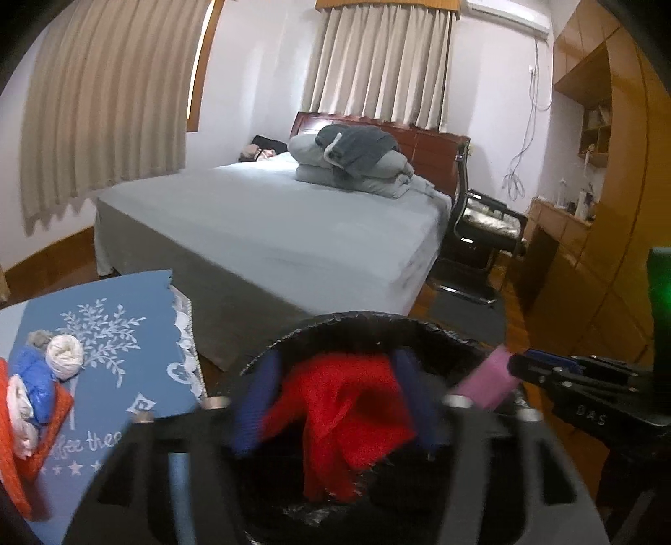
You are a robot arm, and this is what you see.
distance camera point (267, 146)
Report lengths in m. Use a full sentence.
Along the camera's viewing axis, point (267, 146) is 2.473m out.
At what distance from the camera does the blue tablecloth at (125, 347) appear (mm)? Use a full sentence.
The blue tablecloth at (125, 347) is at a depth of 226mm.
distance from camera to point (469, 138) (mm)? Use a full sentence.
Point (469, 138) lies at roughly 1759mm from the camera.
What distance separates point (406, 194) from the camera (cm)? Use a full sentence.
Relative to the camera, point (406, 194) sits at a depth of 156.1cm.
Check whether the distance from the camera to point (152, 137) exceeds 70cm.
Yes.
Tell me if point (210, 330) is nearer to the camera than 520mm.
No.
